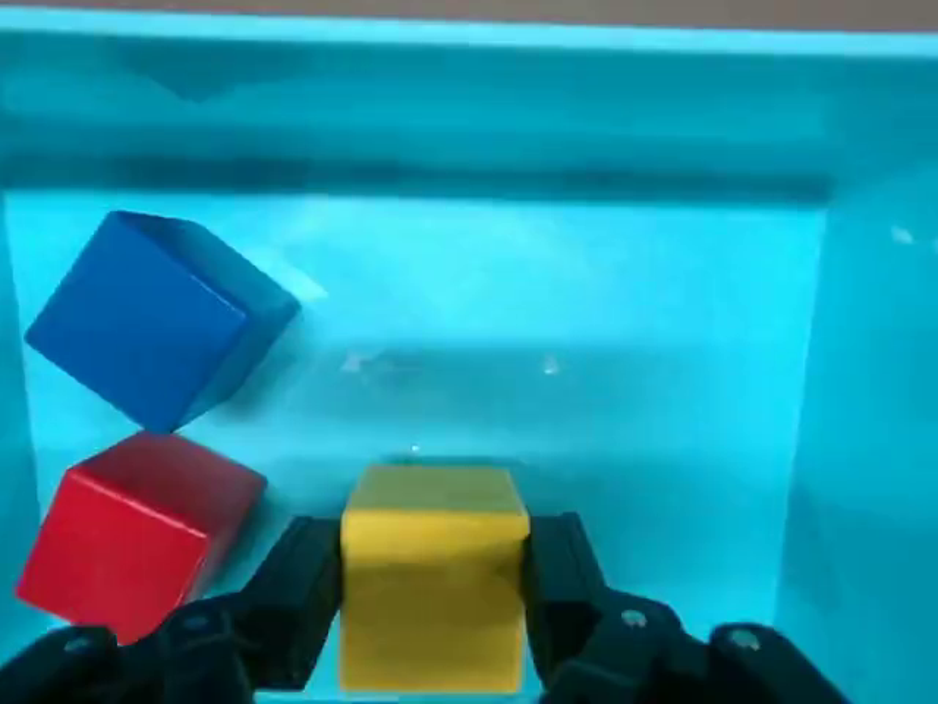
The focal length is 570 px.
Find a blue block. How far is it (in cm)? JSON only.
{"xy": [161, 319], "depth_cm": 16.1}
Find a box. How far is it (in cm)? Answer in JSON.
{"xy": [610, 263], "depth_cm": 21.0}
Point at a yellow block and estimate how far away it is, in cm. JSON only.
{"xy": [431, 622], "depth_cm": 13.6}
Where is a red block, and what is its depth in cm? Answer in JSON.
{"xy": [141, 524], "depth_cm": 17.2}
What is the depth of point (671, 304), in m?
0.213
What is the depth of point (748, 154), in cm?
18.0
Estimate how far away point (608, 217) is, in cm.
20.7
